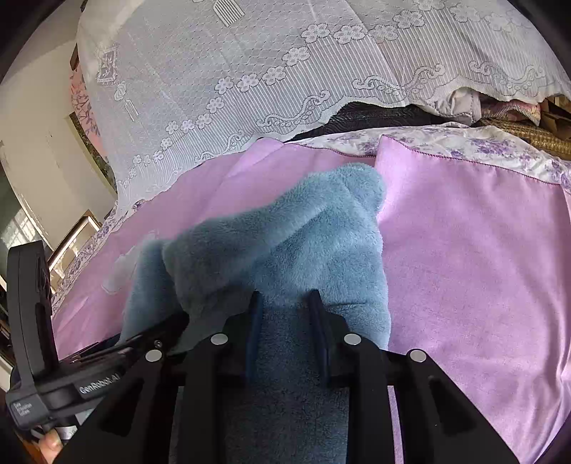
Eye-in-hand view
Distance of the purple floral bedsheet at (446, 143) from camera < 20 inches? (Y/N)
Y
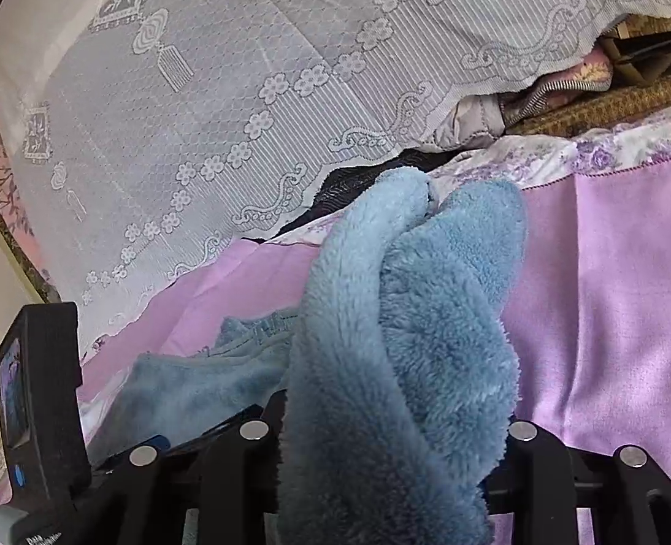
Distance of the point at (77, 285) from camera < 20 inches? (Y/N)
N
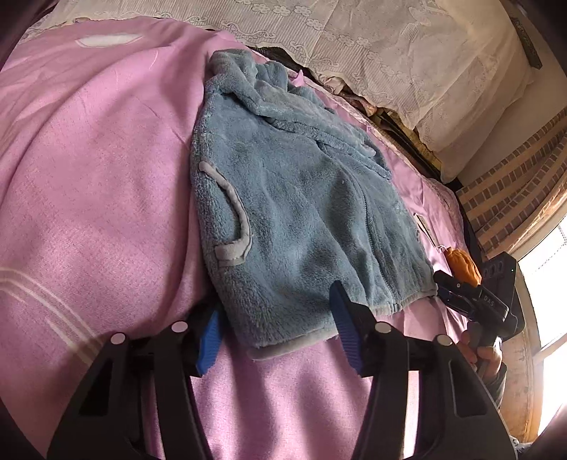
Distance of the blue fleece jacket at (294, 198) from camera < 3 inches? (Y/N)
N
